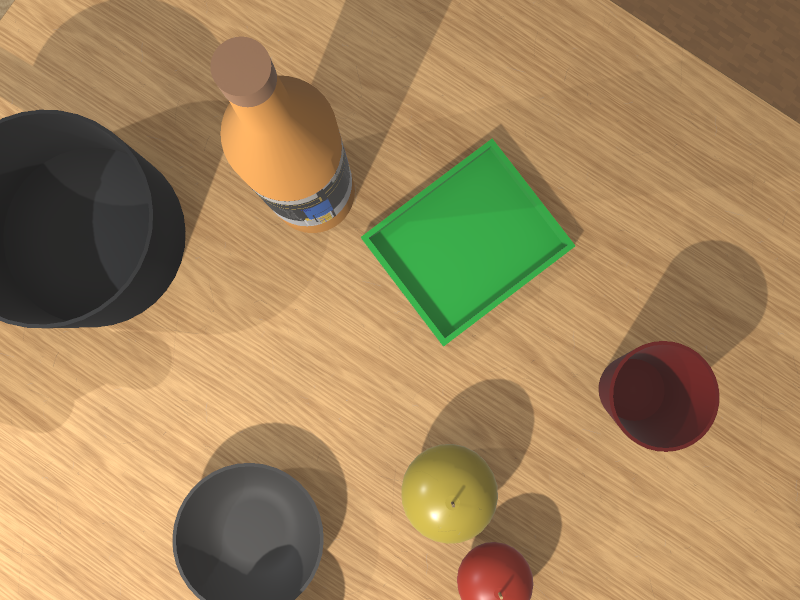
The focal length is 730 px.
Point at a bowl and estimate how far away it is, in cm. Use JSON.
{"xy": [248, 535], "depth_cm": 63.9}
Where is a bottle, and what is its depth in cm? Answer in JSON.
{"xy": [282, 138], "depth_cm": 43.0}
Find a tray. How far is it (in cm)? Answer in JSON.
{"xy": [467, 242], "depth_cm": 65.5}
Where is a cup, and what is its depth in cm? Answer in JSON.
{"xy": [661, 395], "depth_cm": 64.7}
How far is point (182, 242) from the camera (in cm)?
64.9
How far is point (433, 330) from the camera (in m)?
0.640
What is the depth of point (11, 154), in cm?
61.5
